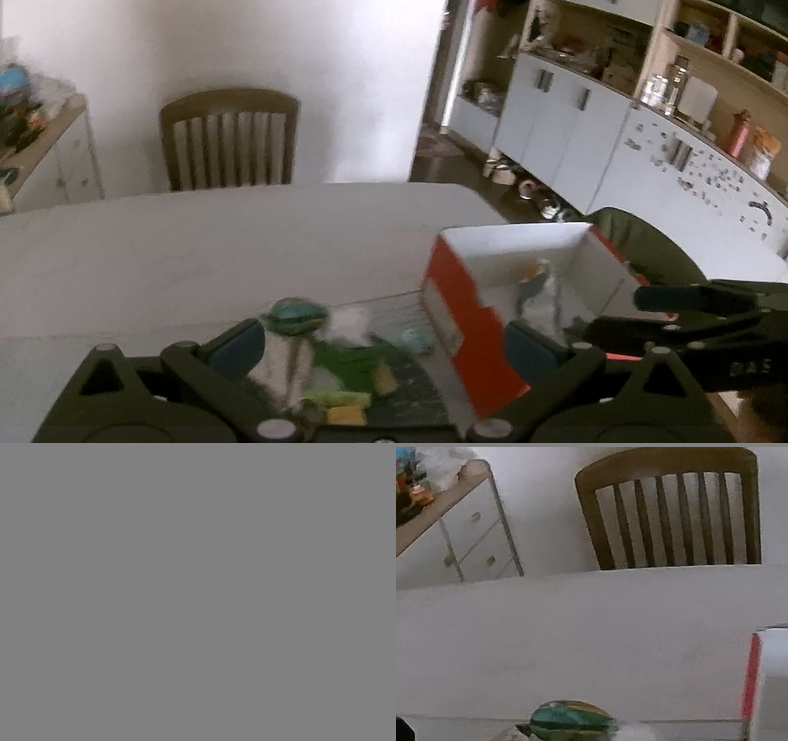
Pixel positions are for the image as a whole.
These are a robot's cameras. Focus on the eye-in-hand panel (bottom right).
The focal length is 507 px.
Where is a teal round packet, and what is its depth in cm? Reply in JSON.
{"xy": [571, 721], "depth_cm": 43.3}
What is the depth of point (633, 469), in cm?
118.5
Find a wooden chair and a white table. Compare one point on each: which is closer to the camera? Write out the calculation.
Wooden chair: pixel (672, 509), depth ≈ 127.3 cm
White table: pixel (604, 629), depth ≈ 61.9 cm
Compare the depths: 61.9 < 127.3
Closer to the camera: white table
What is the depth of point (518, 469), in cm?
133.5
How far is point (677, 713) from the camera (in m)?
0.484
